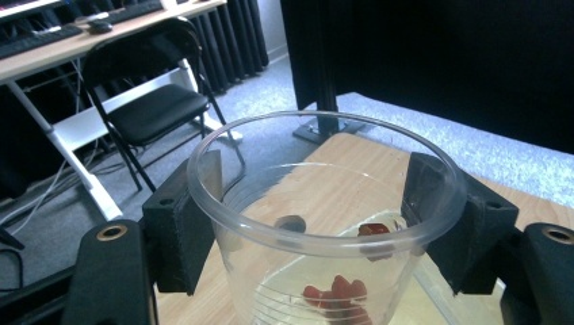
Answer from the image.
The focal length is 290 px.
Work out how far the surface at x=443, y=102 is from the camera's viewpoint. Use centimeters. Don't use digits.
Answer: one hundred twenty-four centimetres
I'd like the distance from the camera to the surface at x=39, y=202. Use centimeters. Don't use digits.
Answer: one hundred fifty-eight centimetres
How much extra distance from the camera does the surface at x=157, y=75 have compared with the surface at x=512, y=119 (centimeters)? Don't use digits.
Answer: seventy-four centimetres
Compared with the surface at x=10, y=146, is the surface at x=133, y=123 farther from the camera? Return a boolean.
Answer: false
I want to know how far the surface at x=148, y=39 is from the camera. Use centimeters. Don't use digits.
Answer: one hundred two centimetres
